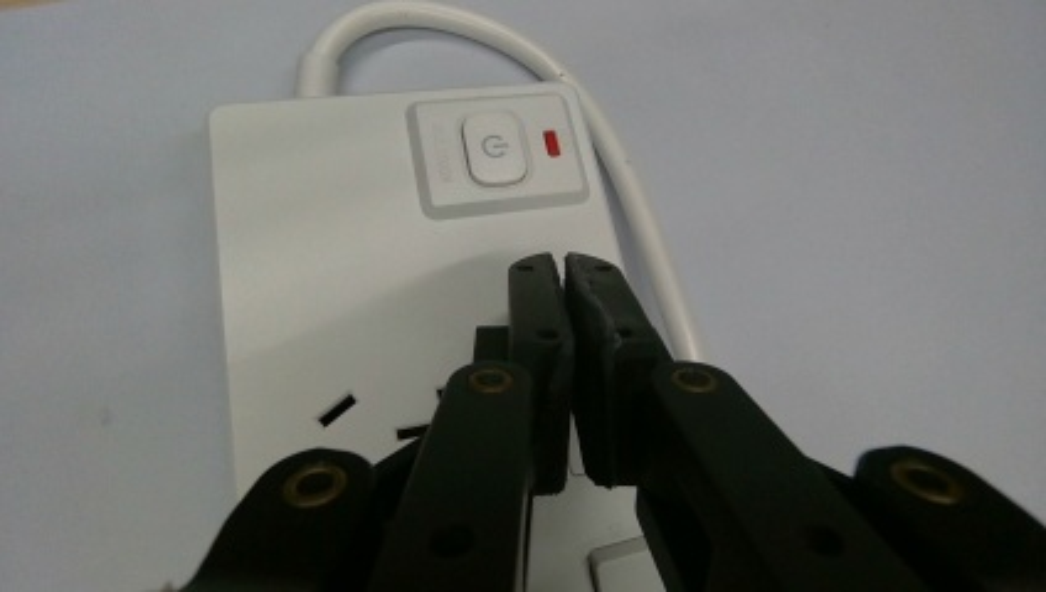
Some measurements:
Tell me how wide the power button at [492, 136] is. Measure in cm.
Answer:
1.3 centimeters
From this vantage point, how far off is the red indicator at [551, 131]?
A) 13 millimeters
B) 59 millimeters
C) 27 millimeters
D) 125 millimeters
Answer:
D
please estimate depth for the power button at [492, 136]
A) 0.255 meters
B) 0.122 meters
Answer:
B
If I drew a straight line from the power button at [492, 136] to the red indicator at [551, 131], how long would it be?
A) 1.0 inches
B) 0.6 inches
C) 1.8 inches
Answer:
B
